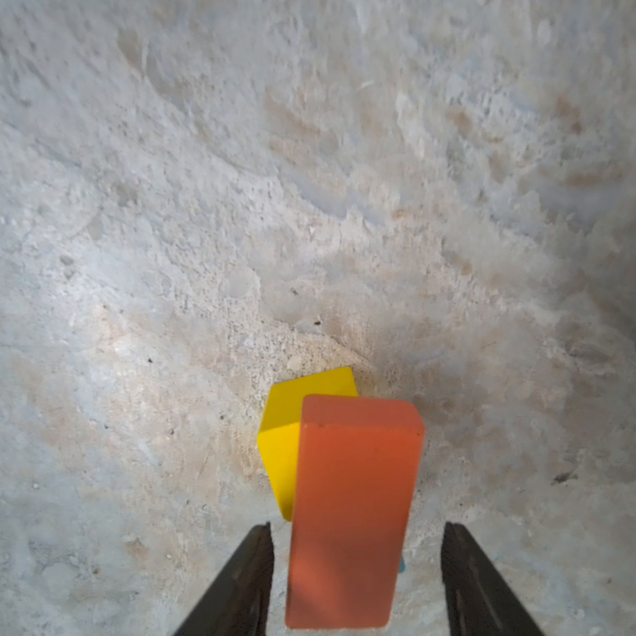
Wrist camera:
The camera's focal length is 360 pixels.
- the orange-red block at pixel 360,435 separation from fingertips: 0.033 metres
